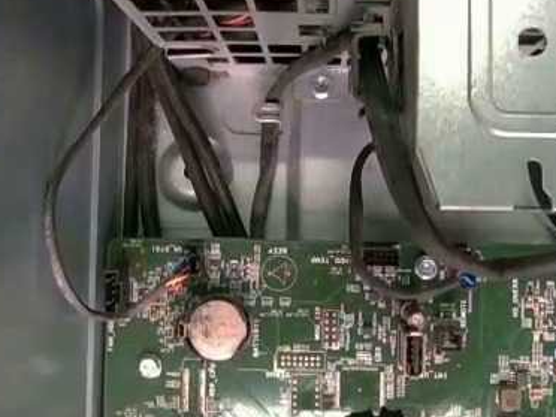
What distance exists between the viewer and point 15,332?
0.16 meters

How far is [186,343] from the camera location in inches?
7.92

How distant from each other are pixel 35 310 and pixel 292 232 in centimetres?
9.1

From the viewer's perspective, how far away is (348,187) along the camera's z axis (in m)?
0.22

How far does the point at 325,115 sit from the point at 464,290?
80 mm

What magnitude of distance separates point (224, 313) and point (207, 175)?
51mm

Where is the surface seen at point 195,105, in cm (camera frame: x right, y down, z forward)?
(-3.1, -3.9, 22.6)

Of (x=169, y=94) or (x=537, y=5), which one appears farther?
(x=169, y=94)

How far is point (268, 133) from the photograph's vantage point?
0.22m

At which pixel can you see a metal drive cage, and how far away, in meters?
(540, 30), 0.120 meters

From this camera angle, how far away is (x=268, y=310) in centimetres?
20.5

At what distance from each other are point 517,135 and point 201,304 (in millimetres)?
120

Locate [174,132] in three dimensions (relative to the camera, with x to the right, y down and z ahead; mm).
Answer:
(-37, -28, 216)

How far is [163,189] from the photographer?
0.738 ft

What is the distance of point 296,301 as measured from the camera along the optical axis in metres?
0.20

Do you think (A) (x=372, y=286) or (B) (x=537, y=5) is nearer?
(B) (x=537, y=5)

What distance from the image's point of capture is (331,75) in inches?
8.49
